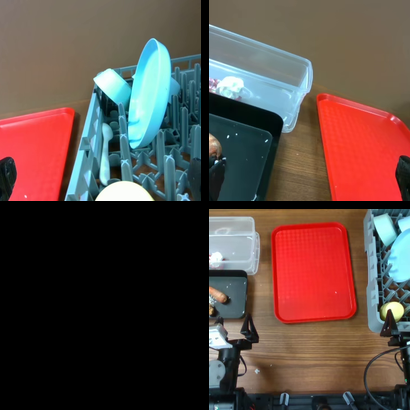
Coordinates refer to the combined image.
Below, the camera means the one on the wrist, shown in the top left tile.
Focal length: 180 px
> What does the teal bowl at (x=112, y=86) measure across (cm)?
5.2
> Which sits closer to the camera, the white spoon at (x=105, y=150) or the teal bowl at (x=112, y=86), in this frame?
white spoon
> From where this photo was taken, how far away is the yellow cup at (x=120, y=191) (cm)?
19.1
